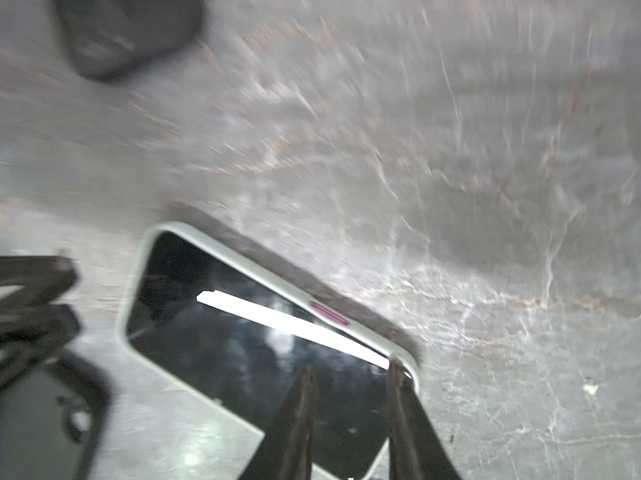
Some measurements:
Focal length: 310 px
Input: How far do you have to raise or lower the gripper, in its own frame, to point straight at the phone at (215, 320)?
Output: 32 millimetres down
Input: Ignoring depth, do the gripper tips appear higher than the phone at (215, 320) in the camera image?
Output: no
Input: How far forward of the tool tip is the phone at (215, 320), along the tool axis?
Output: approximately 58 millimetres
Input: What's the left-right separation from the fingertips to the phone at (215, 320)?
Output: 68 millimetres left
